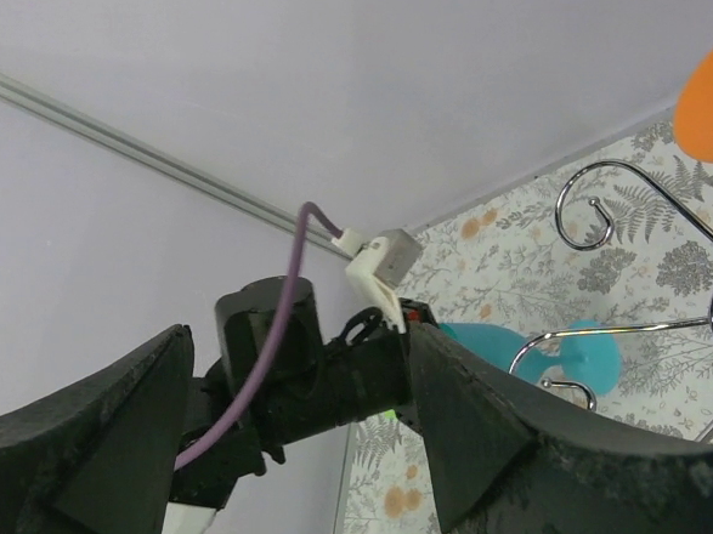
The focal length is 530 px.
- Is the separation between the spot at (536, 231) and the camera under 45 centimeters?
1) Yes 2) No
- 2
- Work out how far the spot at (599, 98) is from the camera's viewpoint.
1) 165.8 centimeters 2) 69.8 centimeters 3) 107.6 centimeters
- 2
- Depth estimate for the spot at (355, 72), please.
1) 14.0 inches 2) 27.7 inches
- 2
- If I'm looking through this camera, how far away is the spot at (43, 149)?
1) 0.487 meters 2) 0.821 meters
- 2
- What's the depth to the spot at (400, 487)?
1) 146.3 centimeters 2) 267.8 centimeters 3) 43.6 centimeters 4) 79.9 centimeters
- 4
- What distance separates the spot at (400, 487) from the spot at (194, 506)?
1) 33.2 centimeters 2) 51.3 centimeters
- 2
